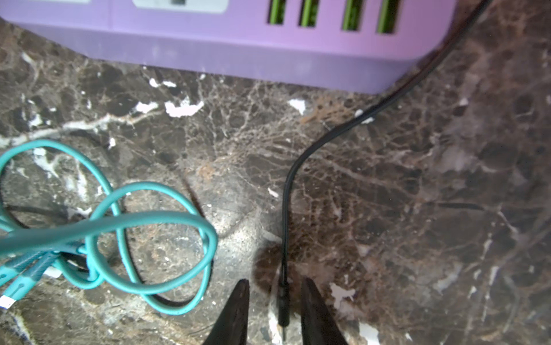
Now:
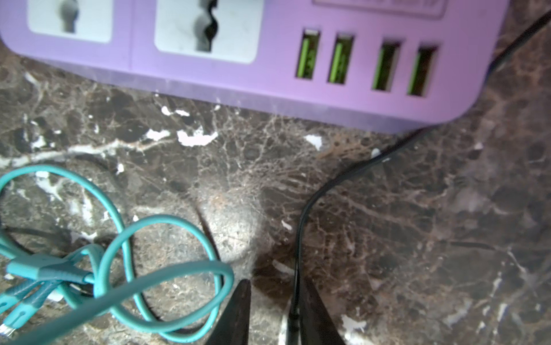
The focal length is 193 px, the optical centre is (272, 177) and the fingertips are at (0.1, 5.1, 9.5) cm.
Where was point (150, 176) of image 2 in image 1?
[140, 149]
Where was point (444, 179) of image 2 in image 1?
[429, 138]
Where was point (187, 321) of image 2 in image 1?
[174, 283]
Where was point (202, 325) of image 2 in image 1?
[193, 297]
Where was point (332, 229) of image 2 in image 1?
[318, 194]
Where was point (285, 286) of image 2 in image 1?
[273, 255]
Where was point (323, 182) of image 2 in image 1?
[308, 146]
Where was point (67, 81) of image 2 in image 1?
[60, 58]
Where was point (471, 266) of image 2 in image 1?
[460, 228]
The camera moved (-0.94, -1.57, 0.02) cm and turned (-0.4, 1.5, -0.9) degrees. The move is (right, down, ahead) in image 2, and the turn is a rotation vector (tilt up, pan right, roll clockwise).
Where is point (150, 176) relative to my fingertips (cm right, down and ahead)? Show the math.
Same point in image 1: (140, 149)
Lens distortion: small
Corrected for the turn = (140, 149) rotated by (0.4, -1.5, 0.9) degrees = (133, 145)
Disparity in y = 145 - 176 = -31 px
Pixels from centre = 145 - 177 = -32 px
Depth = (focal length × move down - pixels from centre × move ahead) / disparity = (193 × (-1.57) - (-32) × 0.02) / (-31) = (-303.01 - (-0.64)) / (-31) = -302.37 / (-31) = 9.8 cm
Right of the camera = (x - centre x) × depth / focal length = (150 - 272) × 9.8 / 193 = -6.2 cm
Down from the camera = (y - centre y) × depth / focal length = (176 - 177) × 9.8 / 193 = -0.1 cm
Offset = (right, down, depth) - fingertips = (-6.2, -0.1, 9.8) - (0.1, 5.1, 9.5) = (-6.3, -5.2, 0.3) cm
Between the fingers? no
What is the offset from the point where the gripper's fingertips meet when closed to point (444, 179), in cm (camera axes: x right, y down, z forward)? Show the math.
Same point in image 1: (429, 138)
Lens distortion: small
Corrected for the turn = (429, 138) rotated by (0.4, -1.5, 0.9) degrees = (422, 140)
Disparity in y = 140 - 179 = -39 px
Pixels from centre = 140 - 177 = -37 px
Depth = (focal length × move down - pixels from centre × move ahead) / disparity = (193 × (-1.57) - (-37) × 0.02) / (-39) = (-303.01 - (-0.74)) / (-39) = -302.27 / (-39) = 7.8 cm
Right of the camera = (x - centre x) × depth / focal length = (444 - 272) × 7.8 / 193 = 7.0 cm
Down from the camera = (y - centre y) × depth / focal length = (179 - 177) × 7.8 / 193 = 0.1 cm
Offset = (right, down, depth) - fingertips = (7.0, 0.1, 7.8) - (0.1, 5.1, 9.5) = (6.9, -5.0, -1.7) cm
Between the fingers? no
